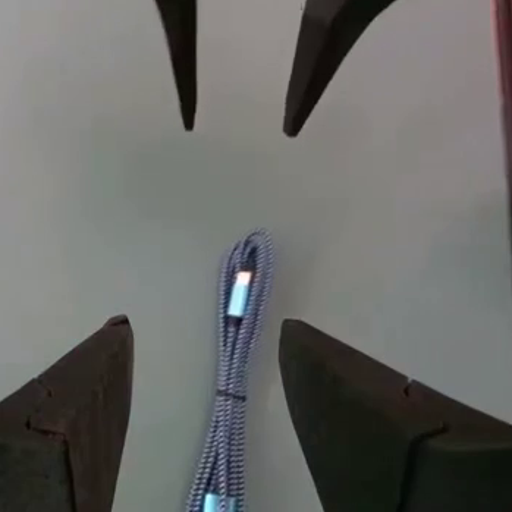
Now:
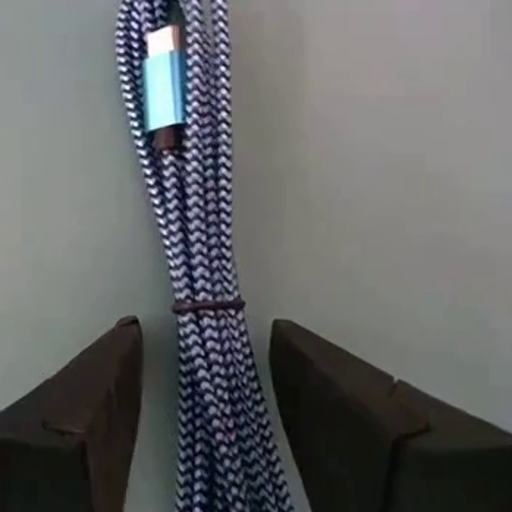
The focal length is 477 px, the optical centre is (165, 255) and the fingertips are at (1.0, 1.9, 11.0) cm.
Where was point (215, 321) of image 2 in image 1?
[232, 403]
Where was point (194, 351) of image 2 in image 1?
[220, 418]
